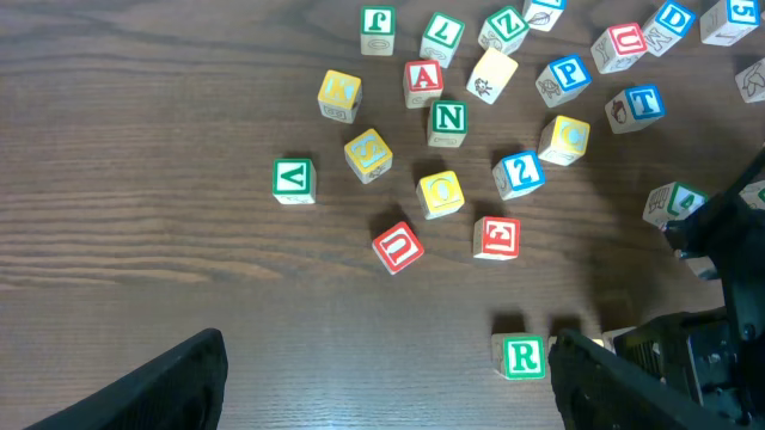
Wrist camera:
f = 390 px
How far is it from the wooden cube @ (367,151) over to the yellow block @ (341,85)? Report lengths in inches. approx 2.5in
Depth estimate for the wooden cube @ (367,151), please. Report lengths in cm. 31.6cm or so.
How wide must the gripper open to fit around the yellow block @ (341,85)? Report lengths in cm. Just about 2.8cm.
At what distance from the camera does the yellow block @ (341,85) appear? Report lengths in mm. Looks like 328mm.
